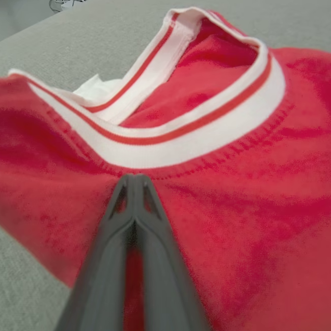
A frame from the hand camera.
**Question:** Straight-line distance, the surface at (x=52, y=313) to the surface at (x=90, y=59)? Roughly is fine. Spell it out.
**Answer:** Twenty-one centimetres

**Question:** Find the depth of the surface at (x=90, y=59). Roughly is fine. Spell it out.
**Answer:** Twenty-three centimetres

**Question:** How much distance separates the camera from the surface at (x=154, y=97)? Roughly is fine. Spell it out.
**Answer:** Eighteen centimetres

**Question:** What's the distance from my viewpoint to the surface at (x=52, y=313)? Roughly is fine. Spell it out.
**Answer:** Ten centimetres

**Question:** What's the camera's distance to the surface at (x=120, y=100)? Roughly is fine. Spell it out.
**Answer:** Nineteen centimetres

